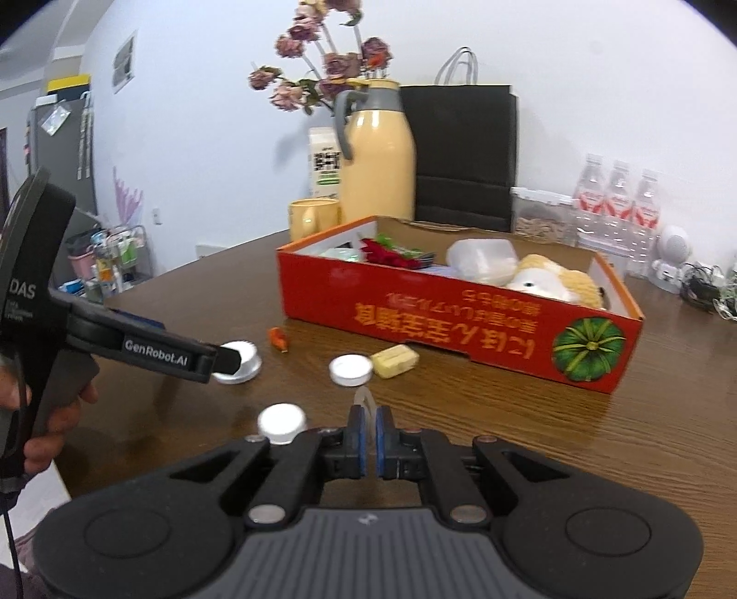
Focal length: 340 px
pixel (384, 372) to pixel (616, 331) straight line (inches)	7
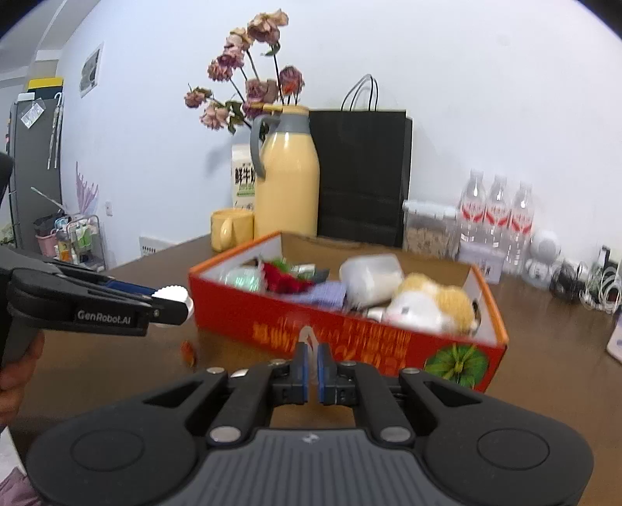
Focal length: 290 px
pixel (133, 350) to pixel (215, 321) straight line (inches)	4
